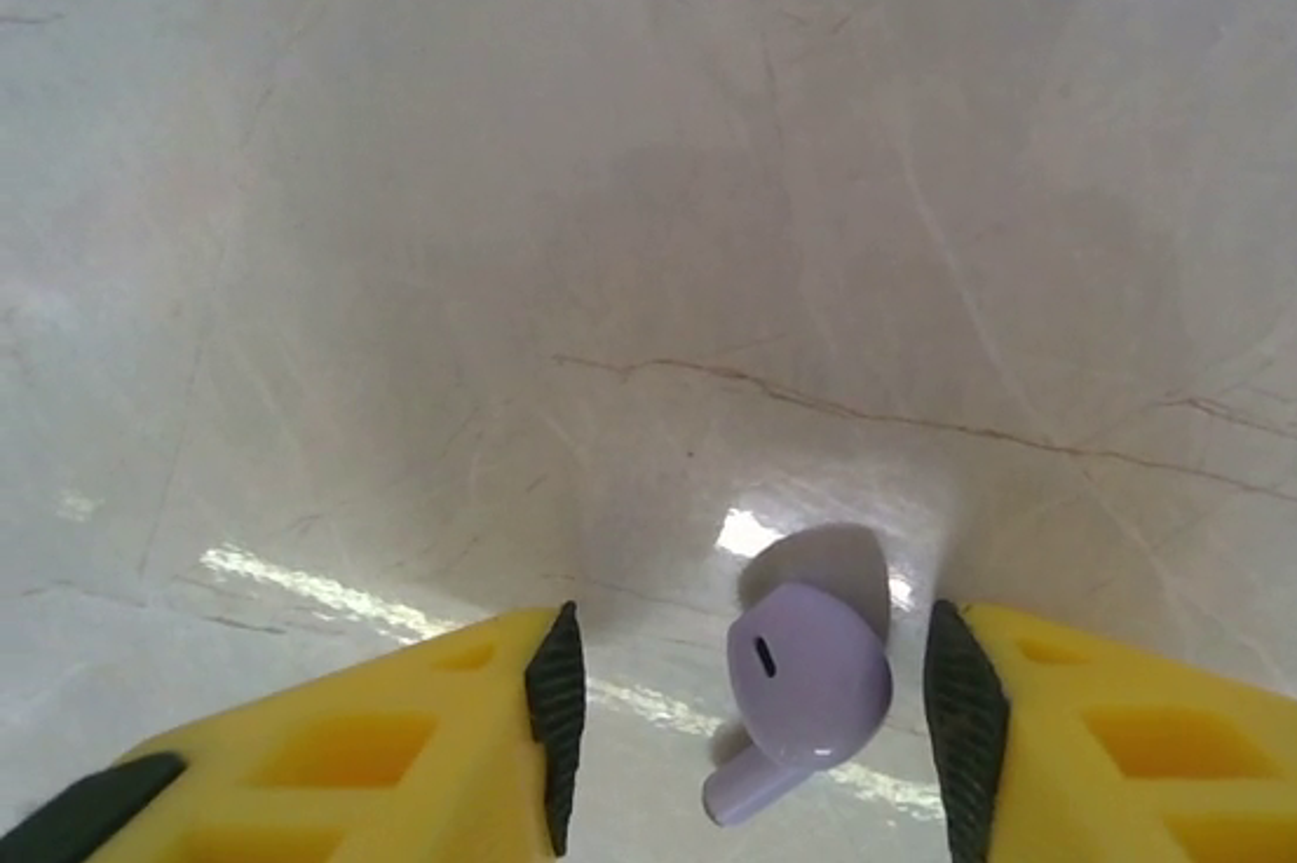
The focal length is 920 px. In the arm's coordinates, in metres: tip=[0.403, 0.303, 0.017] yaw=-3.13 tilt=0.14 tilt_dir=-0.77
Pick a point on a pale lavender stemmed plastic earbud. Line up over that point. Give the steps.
Pale lavender stemmed plastic earbud: at (810, 671)
Going straight down, the gripper lands at: (754, 653)
Gap right in the image ≈ 0.006 m
Gap up in the image ≈ 0.004 m
Image right, in the arm's axes = (cos(yaw), sin(yaw)) = (cos(-3.13), sin(-3.13)) = (-1.000, -0.012)
Image up, in the arm's axes = (-sin(yaw), cos(yaw)) = (0.012, -1.000)
Move = gap right × image right + gap up × image up = 0.006 × (-1.000, -0.012) + 0.004 × (0.012, -1.000) = (-0.006, -0.004) m
New position = tip + move = (0.403, 0.303) + (-0.006, -0.004) = (0.397, 0.299) m
Distance to move = √((-0.006)² + (-0.004)²) = 0.007 m
Lined up to begin with (within 0.02 m)? 0.007 < 0.02, so yes
